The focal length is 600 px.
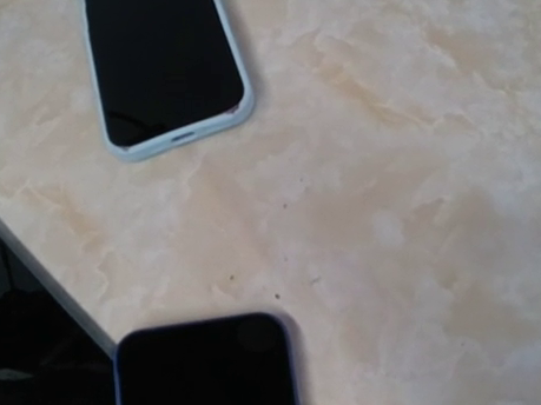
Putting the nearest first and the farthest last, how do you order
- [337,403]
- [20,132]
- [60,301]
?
[337,403]
[60,301]
[20,132]

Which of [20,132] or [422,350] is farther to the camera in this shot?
[20,132]

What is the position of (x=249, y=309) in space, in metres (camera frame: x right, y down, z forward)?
(-0.009, 0.044, 0.247)

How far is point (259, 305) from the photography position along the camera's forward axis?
0.248 m

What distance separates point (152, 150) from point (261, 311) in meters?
0.094

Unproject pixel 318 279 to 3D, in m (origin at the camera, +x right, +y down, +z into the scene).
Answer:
(0.020, 0.032, 0.248)

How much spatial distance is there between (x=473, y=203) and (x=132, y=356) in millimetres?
156

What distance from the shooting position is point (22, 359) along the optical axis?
24.7 centimetres

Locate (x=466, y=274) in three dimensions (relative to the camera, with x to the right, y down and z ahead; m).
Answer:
(0.080, 0.029, 0.238)

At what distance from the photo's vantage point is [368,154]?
0.267 metres

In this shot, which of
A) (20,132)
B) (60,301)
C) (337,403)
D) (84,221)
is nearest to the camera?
(337,403)

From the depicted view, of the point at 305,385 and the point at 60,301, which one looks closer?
the point at 305,385

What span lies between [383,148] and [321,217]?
4.3cm

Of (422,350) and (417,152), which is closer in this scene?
(422,350)

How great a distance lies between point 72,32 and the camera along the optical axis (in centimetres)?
33.1

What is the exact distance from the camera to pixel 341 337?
0.236m

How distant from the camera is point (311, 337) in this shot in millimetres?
238

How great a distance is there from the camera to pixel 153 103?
286 millimetres

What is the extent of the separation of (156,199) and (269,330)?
85 millimetres

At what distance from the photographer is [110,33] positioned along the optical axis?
310mm

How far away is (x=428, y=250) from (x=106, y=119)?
6.42 inches

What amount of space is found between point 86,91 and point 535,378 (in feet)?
0.840

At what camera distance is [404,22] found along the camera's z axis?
0.294 m
